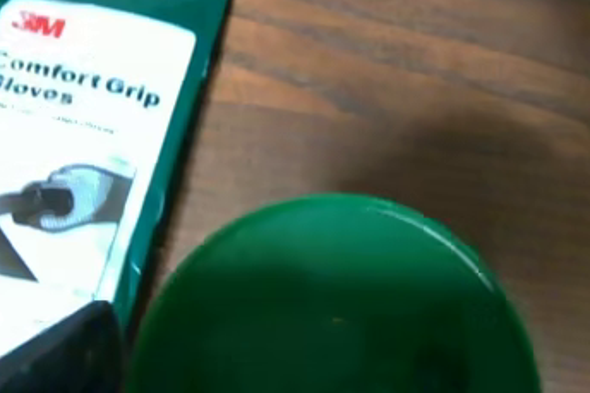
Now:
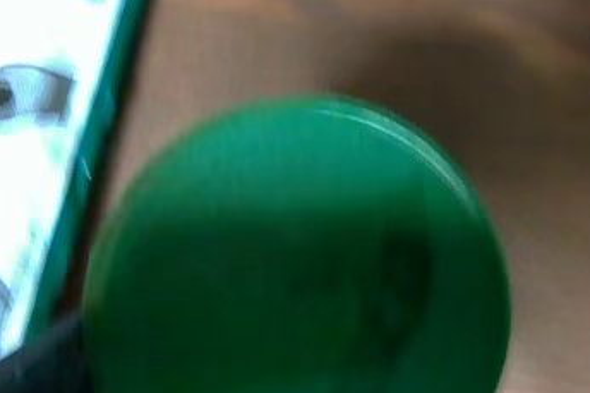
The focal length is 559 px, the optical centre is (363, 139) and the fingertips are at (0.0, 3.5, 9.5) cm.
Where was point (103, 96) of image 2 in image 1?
[155, 197]
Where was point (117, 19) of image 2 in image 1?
[170, 124]
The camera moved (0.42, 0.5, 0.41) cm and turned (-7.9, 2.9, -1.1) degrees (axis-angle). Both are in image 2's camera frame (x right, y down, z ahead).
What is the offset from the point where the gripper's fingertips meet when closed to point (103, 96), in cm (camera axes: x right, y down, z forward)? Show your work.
Same point in image 1: (155, 197)
Lens distortion: small
Without the rotation = (155, 197) rotated by (7.9, -2.9, 1.1) degrees = (123, 116)
Parallax in x = 123 - 103 = 20 px
Pixels from centre = 123 - 363 = -240 px
Depth = (focal length × move right - pixels from centre × move ahead) / parallax = (559 × 0.42 - (-240) × 0.41) / 20 = (234.78 - (-98.4)) / 20 = 333.18 / 20 = 16.7 cm
Right of the camera = (x - centre x) × depth / focal length = (103 - 363) × 16.7 / 559 = -7.8 cm
Down from the camera = (y - centre y) × depth / focal length = (96 - 139) × 16.7 / 559 = -1.3 cm
Offset = (right, down, depth) - fingertips = (-7.8, -1.3, 16.7) - (0.0, 3.5, 9.5) = (-7.8, -4.8, 7.2) cm
Between the fingers? no
